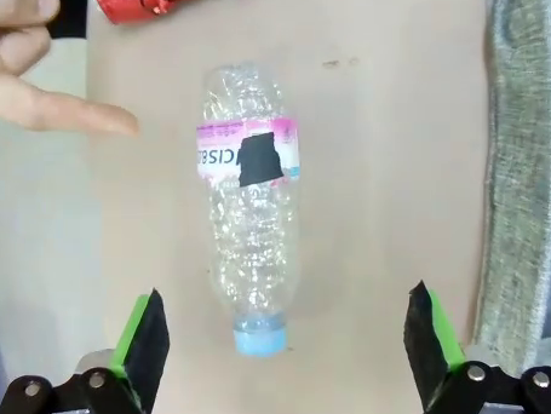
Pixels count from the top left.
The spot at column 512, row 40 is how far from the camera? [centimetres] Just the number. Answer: 20.9
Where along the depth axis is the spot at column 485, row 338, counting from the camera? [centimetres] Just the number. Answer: 24.8
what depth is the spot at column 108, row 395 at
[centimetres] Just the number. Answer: 8.9
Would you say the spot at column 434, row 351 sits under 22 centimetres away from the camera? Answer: yes
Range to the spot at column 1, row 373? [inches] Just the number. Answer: 60.1
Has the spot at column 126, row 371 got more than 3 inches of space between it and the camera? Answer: yes
